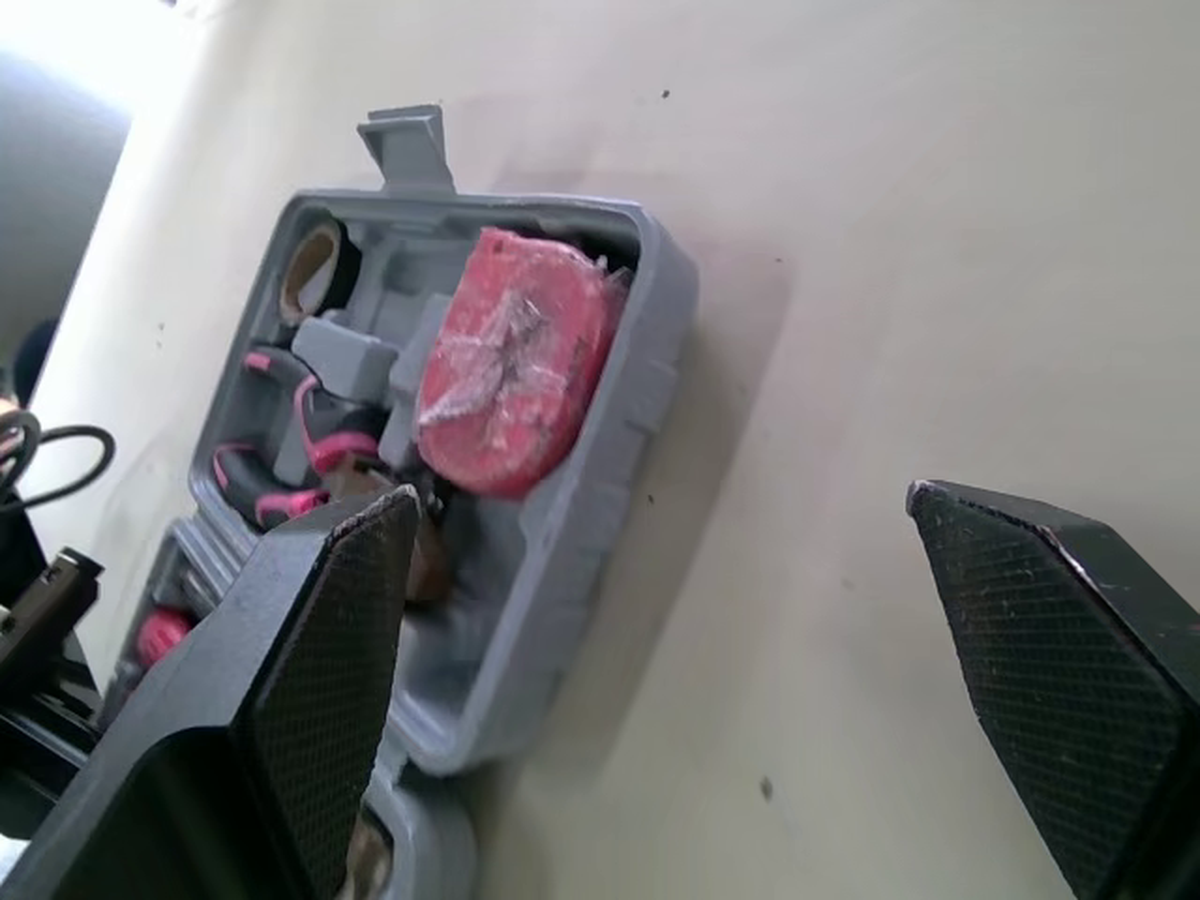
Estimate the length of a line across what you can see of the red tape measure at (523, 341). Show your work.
Physical size: about 5.6 cm
Edges: (467, 489), (562, 243)
Size in the image = sqrt((562 - 467)^2 + (489 - 243)^2) = 264 px
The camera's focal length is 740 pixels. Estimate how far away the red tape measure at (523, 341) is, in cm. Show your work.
Distance from the camera = focal length * physical size / size in the image = 740 * 5.6 / 264 = 15.7 cm
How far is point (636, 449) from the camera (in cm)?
14.6
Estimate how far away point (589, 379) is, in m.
0.145
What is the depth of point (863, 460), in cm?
12.0
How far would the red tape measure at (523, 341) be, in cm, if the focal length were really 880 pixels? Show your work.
Distance from the camera = focal length * physical size / size in the image = 880 * 5.6 / 264 = 18.7 cm
